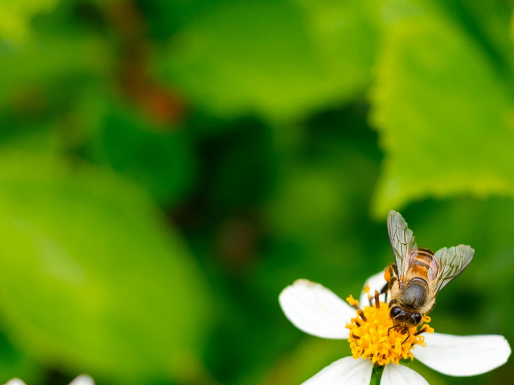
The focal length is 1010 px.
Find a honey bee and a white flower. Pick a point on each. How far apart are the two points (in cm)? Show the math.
Honey bee: at (418, 274), depth ≈ 12.3 cm
White flower: at (397, 379), depth ≈ 11.8 cm
Gap in the image plane ≈ 1.3 cm
Depth gap = 12.3 − 11.8 = 0.5 cm
Total distance = √(gap in the image plane² + depth gap²) = √(1.3² + 0.5²) = 1.4 cm
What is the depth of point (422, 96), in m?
0.146
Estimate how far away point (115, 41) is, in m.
0.204
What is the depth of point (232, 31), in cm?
19.8
